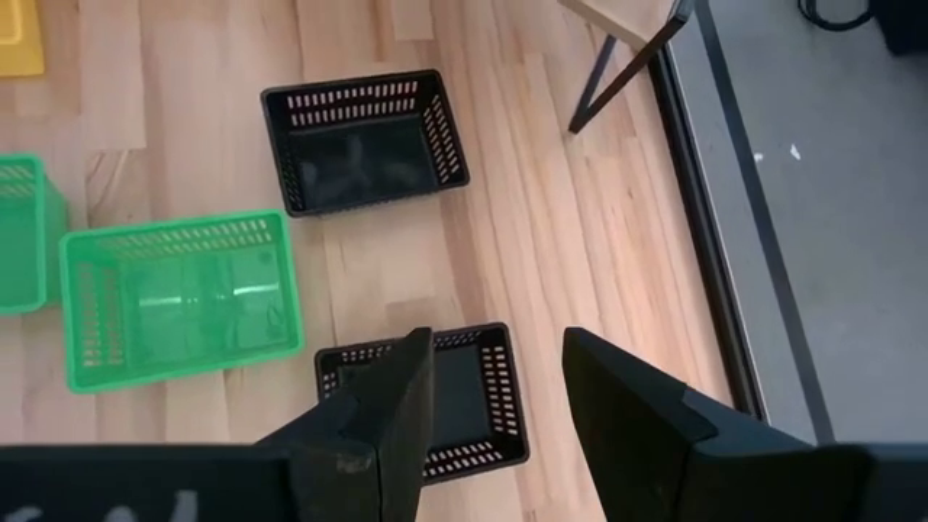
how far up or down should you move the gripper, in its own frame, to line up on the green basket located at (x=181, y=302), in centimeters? 10.8 cm down.
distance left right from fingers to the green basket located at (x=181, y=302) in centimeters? 23.9 cm left.
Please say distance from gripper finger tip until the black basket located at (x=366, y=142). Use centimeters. 38.0 cm.
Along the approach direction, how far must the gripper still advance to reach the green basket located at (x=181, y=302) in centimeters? 25.2 cm.
